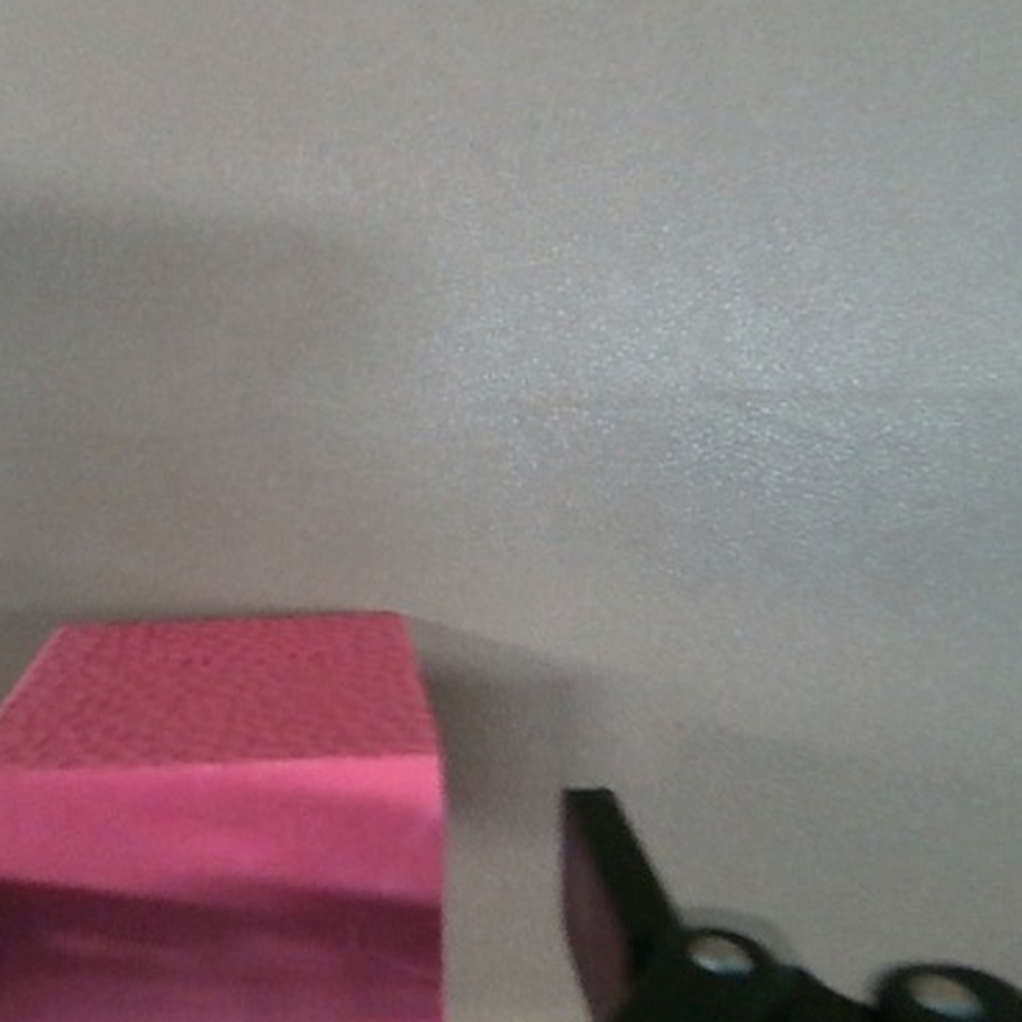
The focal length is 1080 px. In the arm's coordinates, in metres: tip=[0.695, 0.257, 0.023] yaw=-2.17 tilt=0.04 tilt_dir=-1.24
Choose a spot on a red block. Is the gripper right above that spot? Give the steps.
Red block: pixel (206, 862)
Where the gripper would land: (282, 814)
Gap right in the image ≈ -0.007 m
Gap up in the image ≈ 0.012 m (measured parallel to the ground, though from here the point appears below the landing spot)
Image right, in the arm's axes = (cos(yaw), sin(yaw)) = (cos(-2.17), sin(-2.17)) = (-0.564, -0.826)
Image up, in the arm's axes = (-sin(yaw), cos(yaw)) = (0.826, -0.564)
Move = gap right * image right + gap up * image up = -0.007 * (-0.564, -0.826) + 0.012 * (0.826, -0.564) = (0.014, -0.001) m
Goal = tip + move = (0.695, 0.257) + (0.014, -0.001) = (0.709, 0.256) m
Length of the move = sqrt(0.014^2 + (-0.001)^2) = 0.014 m
Lined up (within 0.02 m)? 0.014 < 0.02, so yes
